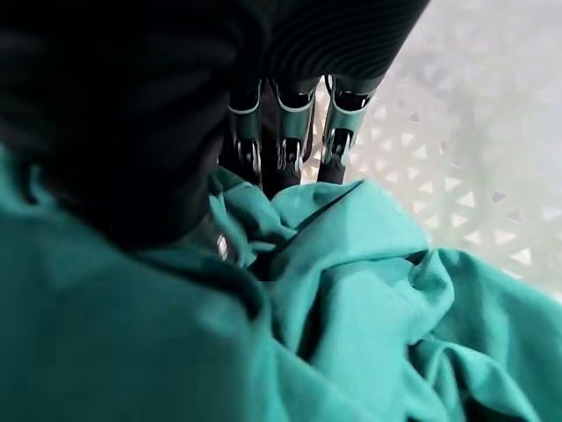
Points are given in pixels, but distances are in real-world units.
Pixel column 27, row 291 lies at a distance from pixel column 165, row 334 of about 1.4 inches.
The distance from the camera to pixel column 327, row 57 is 2.9 inches.
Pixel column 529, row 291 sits 3.9 inches from the camera.
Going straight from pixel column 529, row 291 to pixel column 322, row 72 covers 4.2 inches.
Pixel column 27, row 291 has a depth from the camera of 2.7 inches.
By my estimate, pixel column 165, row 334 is 2.6 inches from the camera.
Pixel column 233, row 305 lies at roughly 2.9 inches from the camera.
